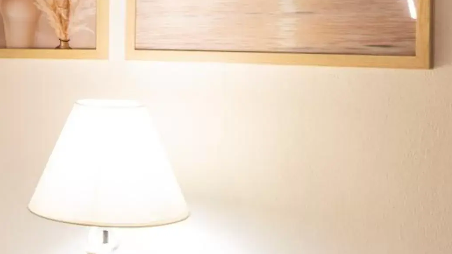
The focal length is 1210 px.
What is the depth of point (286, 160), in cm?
149.7
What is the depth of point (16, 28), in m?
1.717
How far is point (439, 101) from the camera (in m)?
1.393
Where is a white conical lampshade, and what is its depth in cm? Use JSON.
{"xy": [109, 171], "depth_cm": 140.7}
